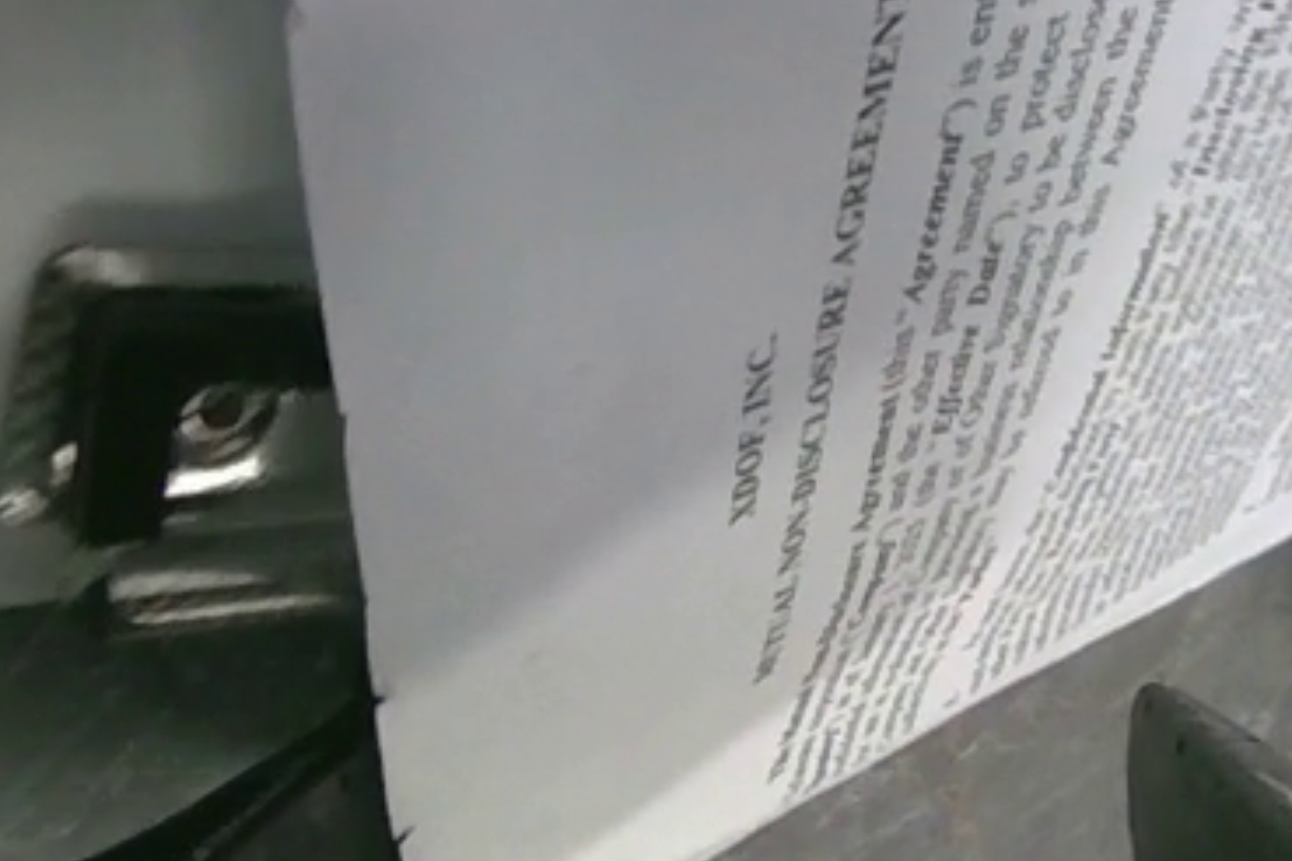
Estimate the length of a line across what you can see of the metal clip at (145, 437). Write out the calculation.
True size ≈ 2.2 cm
Endpoints: (2, 454), (339, 415)
Size in pixels = sqrt((339 - 2)^2 + (454 - 415)^2) = 339 px
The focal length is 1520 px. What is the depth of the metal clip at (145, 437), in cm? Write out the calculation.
Distance from the camera = focal length * true size / size in pixels = 1520 * 2.2 / 339 = 9.9 cm
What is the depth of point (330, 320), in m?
0.102
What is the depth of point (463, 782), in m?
0.160
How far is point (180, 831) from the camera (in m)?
0.103
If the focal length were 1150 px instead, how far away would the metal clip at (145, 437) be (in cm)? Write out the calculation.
Distance from the camera = focal length * true size / size in pixels = 1150 * 2.2 / 339 = 7.5 cm
